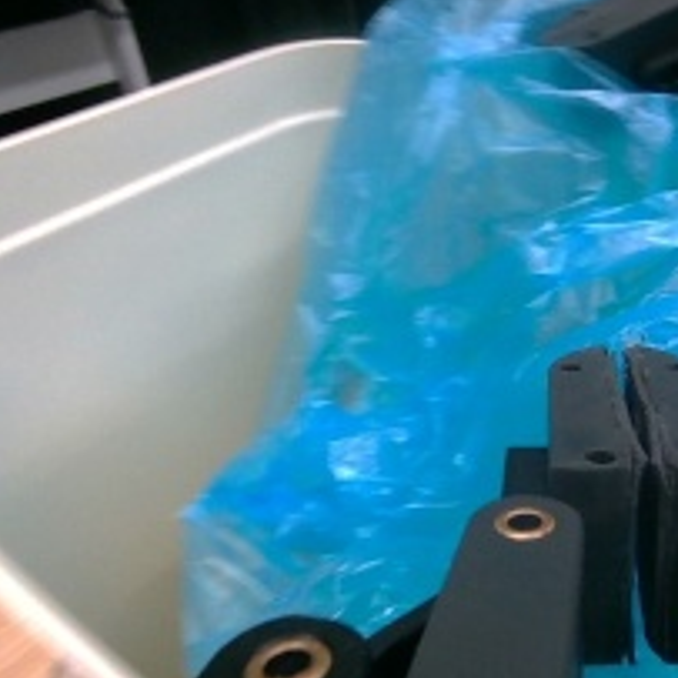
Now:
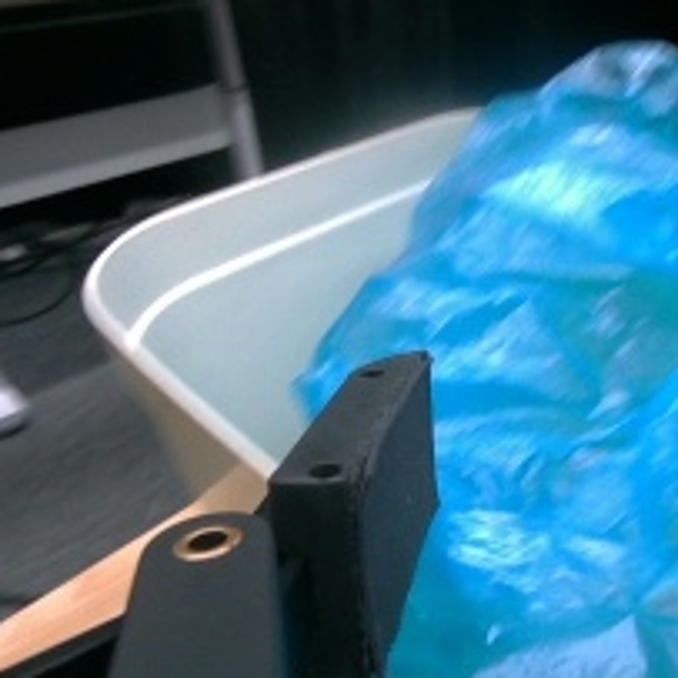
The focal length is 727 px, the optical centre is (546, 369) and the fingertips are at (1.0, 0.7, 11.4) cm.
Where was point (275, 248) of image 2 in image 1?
[78, 214]
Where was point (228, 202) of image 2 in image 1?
out of view
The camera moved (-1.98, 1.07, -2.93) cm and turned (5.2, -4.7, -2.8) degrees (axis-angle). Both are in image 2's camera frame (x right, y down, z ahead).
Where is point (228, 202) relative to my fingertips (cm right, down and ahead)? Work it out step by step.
Same point in image 1: out of view, so can't triangulate
Depth ≈ 20.6 cm
Right of the camera = (x - centre x) × depth / focal length = (228 - 546) × 20.6 / 727 = -9.0 cm
Down from the camera = (y - centre y) × depth / focal length = (202 - 369) × 20.6 / 727 = -4.7 cm
From the fingertips = (right, down, depth) - fingertips = (-9.0, -4.7, 20.6) - (1.0, 0.7, 11.4) = (-10.0, -5.4, 9.2) cm
Is that point where the fingertips would close? no
